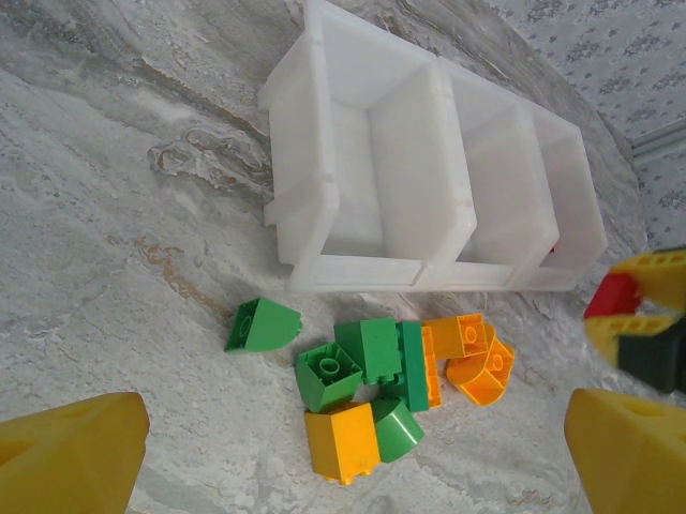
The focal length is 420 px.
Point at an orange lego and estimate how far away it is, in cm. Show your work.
Location: (344, 447)
Edge pixels: (337, 409), (350, 483)
Apparent size = √((350 - 337)² + (483 - 409)²) = 75 px
True size ≈ 4.5 cm
Depth = focal length · true size / apparent size = 420 · 4.5 / 75 = 25.2 cm
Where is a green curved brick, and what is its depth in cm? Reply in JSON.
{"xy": [265, 326], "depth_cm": 24.1}
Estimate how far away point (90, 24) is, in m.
0.252
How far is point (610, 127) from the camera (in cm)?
78.8
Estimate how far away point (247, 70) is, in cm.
31.4
